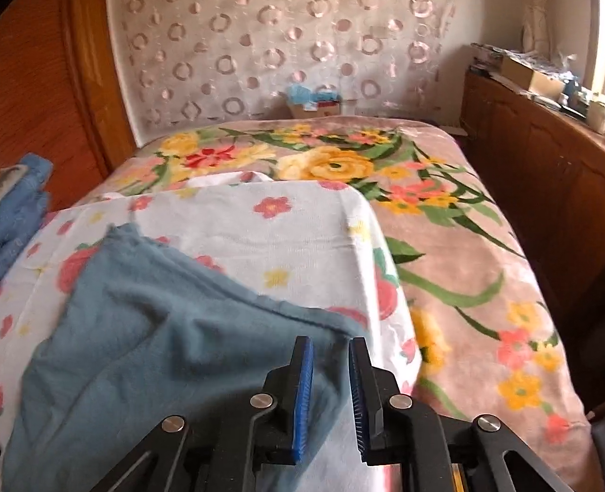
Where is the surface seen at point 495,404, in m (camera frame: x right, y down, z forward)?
(0.277, 0.222, 0.327)

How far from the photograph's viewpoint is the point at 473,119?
5.174 ft

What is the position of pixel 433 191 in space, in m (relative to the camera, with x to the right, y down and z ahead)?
(0.365, -0.161, 0.791)

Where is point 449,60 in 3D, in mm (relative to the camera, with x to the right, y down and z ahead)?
(931, -1270, 1569)

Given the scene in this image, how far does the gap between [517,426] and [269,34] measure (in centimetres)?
214.7

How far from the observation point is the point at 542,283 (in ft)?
3.39

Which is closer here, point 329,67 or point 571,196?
point 571,196

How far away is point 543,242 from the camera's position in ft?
3.44

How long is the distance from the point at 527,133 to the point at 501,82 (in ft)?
1.34

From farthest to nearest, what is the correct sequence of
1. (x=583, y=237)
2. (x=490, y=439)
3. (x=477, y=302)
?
(x=583, y=237)
(x=477, y=302)
(x=490, y=439)

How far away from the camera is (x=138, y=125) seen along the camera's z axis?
2035 mm

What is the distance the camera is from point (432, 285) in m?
0.52

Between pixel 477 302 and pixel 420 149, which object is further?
pixel 420 149

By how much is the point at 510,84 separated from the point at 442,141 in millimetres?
658

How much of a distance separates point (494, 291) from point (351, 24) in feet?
5.95

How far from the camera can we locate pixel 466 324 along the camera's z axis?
446mm

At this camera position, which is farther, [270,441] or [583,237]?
[583,237]

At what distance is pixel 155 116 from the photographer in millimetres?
1989

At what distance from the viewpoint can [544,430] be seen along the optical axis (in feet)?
0.89

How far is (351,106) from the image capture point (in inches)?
74.01

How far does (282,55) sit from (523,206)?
1.67 metres

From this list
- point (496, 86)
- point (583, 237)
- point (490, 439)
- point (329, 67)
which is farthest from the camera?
point (329, 67)

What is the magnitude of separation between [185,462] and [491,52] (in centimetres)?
206.0
